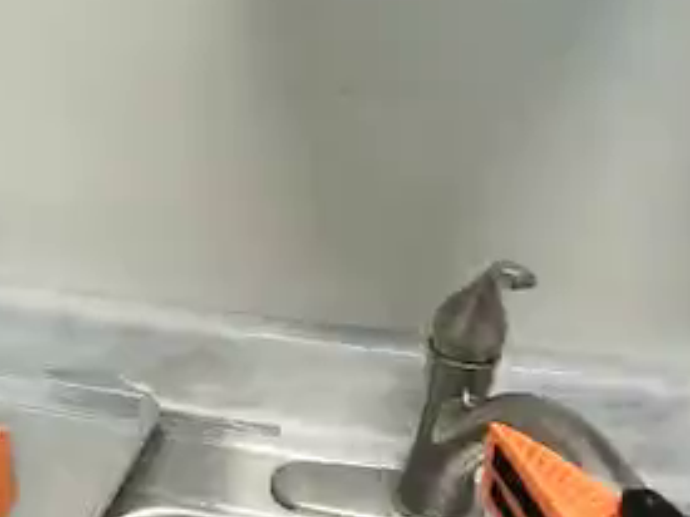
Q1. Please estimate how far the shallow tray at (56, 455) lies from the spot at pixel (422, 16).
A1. around 465 millimeters

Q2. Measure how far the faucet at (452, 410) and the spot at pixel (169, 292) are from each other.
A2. around 284 millimeters

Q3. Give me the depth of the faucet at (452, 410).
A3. around 414 millimeters

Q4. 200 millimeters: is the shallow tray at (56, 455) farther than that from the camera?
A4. yes

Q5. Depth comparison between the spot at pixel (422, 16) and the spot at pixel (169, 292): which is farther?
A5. the spot at pixel (169, 292)

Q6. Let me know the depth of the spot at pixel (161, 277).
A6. around 546 millimeters

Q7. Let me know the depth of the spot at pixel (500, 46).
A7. around 444 millimeters

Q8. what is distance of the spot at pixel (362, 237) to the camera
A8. around 513 millimeters

